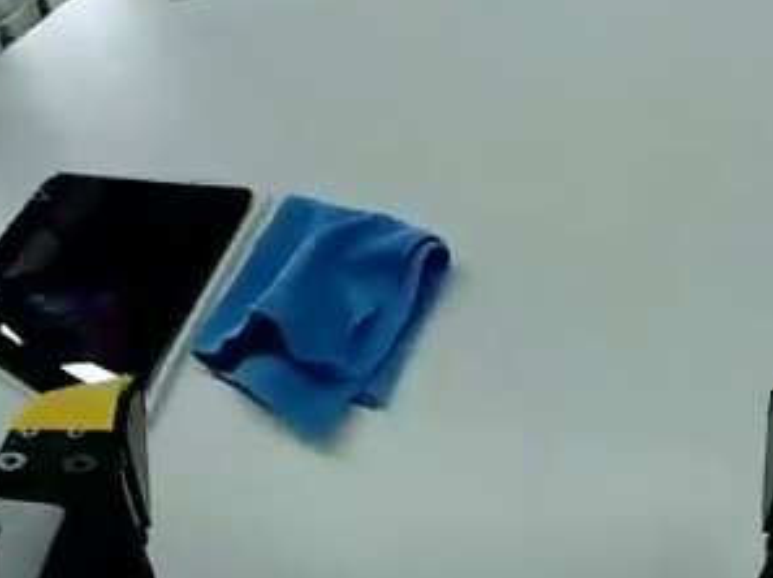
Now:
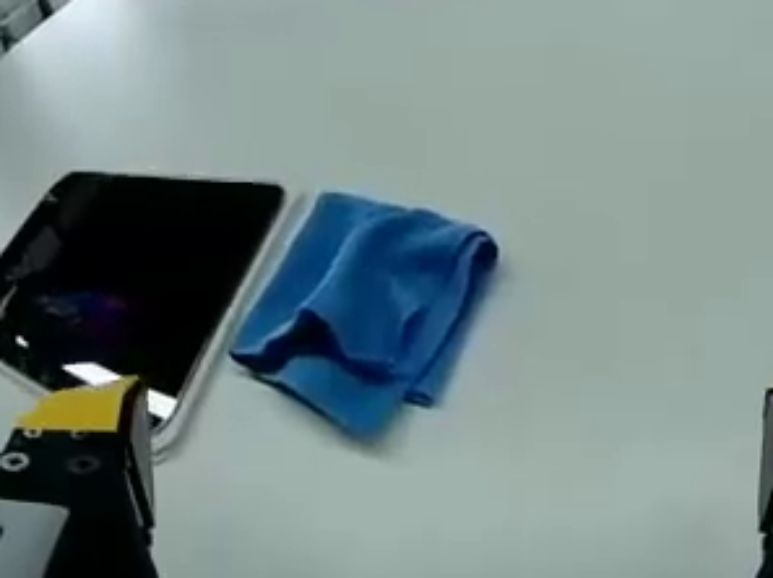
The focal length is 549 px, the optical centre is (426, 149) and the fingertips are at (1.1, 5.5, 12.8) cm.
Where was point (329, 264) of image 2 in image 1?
[282, 267]
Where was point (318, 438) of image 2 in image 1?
[272, 437]
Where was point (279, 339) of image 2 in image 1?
[234, 339]
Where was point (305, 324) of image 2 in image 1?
[256, 325]
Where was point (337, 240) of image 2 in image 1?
[294, 244]
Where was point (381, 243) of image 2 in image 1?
[336, 247]
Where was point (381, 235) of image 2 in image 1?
[336, 239]
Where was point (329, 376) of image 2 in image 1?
[279, 376]
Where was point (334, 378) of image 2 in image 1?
[284, 378]
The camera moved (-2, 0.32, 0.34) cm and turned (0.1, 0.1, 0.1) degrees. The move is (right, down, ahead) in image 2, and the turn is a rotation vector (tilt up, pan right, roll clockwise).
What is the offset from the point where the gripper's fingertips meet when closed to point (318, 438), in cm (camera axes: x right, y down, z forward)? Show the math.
Match in image 1: (272, 437)
Lens distortion: too large to triangulate
Depth ≈ 18.6 cm
Right of the camera ≈ -4.1 cm
Down from the camera ≈ 11.0 cm
Offset = (right, down, depth) − fingertips = (-4.1, 11.0, 18.6) − (1.1, 5.5, 12.8) = (-5.2, 5.5, 5.8) cm
Between the fingers? no
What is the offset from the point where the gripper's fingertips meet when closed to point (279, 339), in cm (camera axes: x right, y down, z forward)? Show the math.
Match in image 1: (234, 339)
Lens distortion: too large to triangulate
Depth ≈ 19.9 cm
Right of the camera ≈ -5.7 cm
Down from the camera ≈ 7.4 cm
Offset = (right, down, depth) − fingertips = (-5.7, 7.4, 19.9) − (1.1, 5.5, 12.8) = (-6.8, 1.9, 7.1) cm
Between the fingers? no
